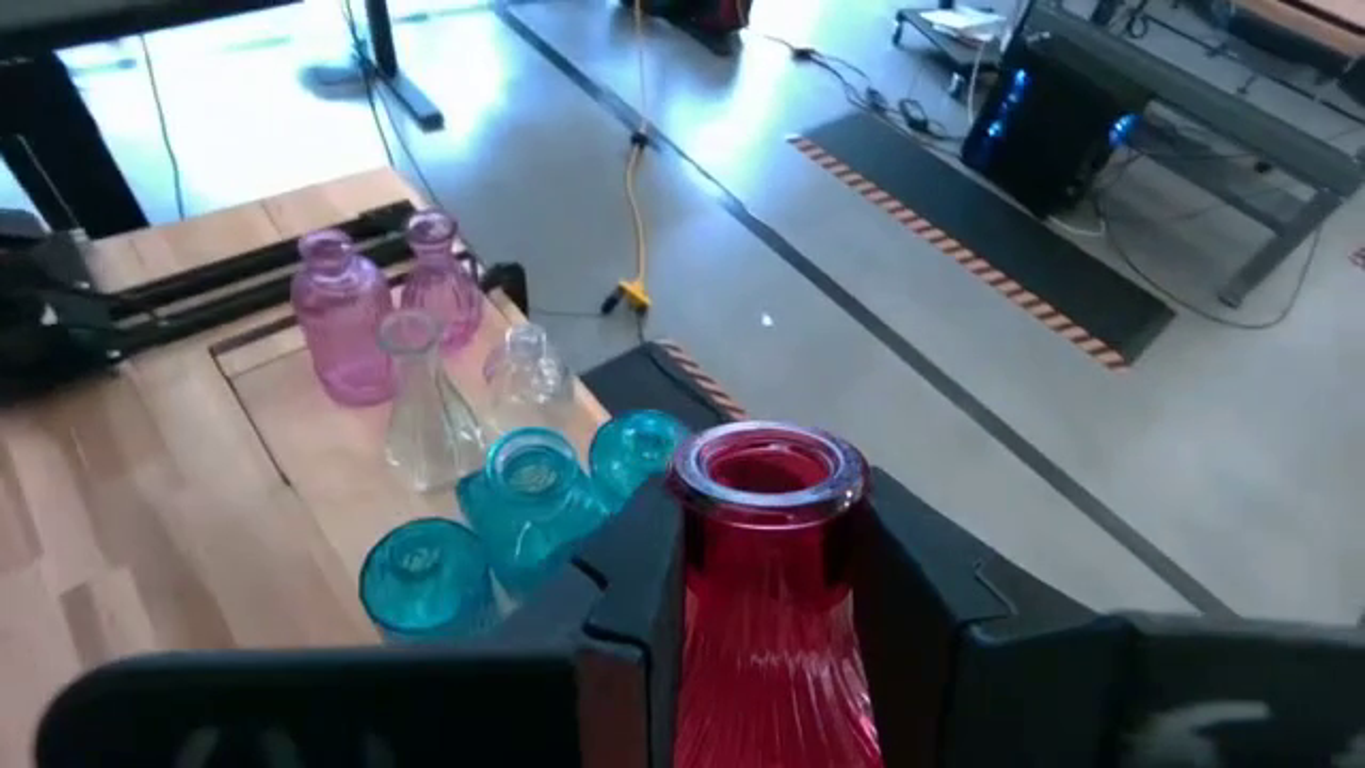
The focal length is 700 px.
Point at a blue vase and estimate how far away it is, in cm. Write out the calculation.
Location: (534, 504)
Opposite edges: (480, 535), (585, 473)
Apparent size = √((585 - 480)² + (535 - 473)²) = 122 px
Real size ≈ 6.3 cm
Distance from the camera = focal length × real size / apparent size = 700 × 6.3 / 122 = 36.1 cm
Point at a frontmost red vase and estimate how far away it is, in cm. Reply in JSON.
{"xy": [747, 615], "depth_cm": 9.4}
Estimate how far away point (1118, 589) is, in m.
1.65
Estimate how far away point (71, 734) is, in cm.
3.7
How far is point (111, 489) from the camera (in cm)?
58.5
